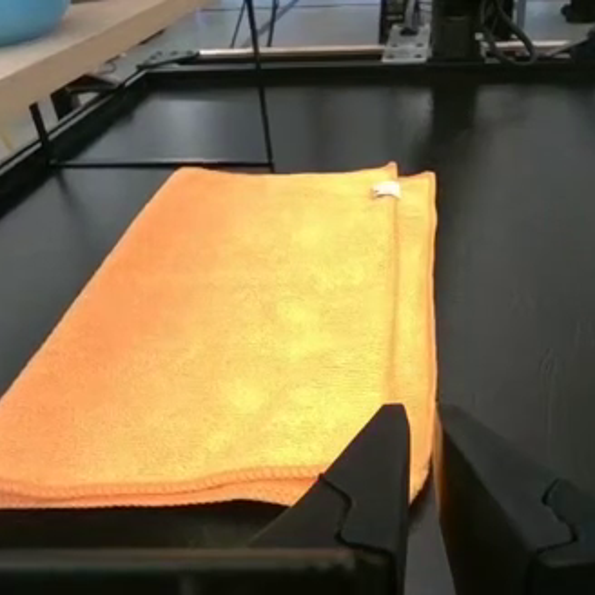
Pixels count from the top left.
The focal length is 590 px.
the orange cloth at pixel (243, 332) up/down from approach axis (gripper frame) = Down: 4.8 cm.
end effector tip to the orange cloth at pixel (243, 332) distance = 20.9 cm.
